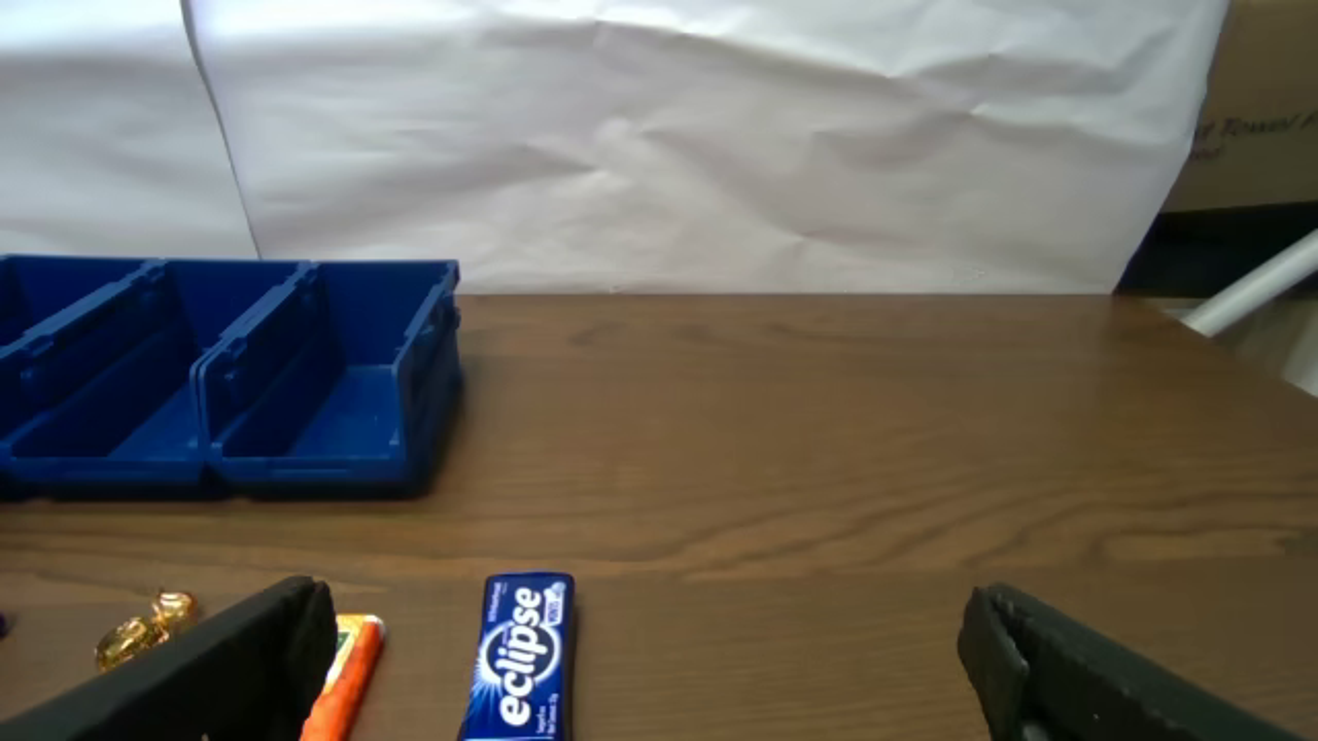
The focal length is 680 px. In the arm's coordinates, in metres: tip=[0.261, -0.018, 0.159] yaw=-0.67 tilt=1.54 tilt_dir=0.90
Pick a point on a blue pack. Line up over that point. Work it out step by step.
Blue pack: at (519, 707)
Spot straight below the gripper: below the picture
Gap right in the picture ≈ -0.046 m
Gap up in the picture ≈ 0.077 m
Picture right, in the arm's axes = (cos(yaw), sin(yaw)) = (cos(-0.67), sin(-0.67)) = (0.784, -0.621)
Picture up, in the arm's axes = (-sin(yaw), cos(yaw)) = (0.621, 0.784)
Move = gap right * picture right + gap up * picture up = -0.046 * (0.784, -0.621) + 0.077 * (0.621, 0.784) = (0.012, 0.089) m
New position = tip + move = (0.261, -0.018) + (0.012, 0.089) = (0.273, 0.071) m
Length of the move = sqrt(0.012^2 + 0.089^2) = 0.090 m
Lined up to begin with (within 0.02 m)? 0.090 >= 0.02, so no
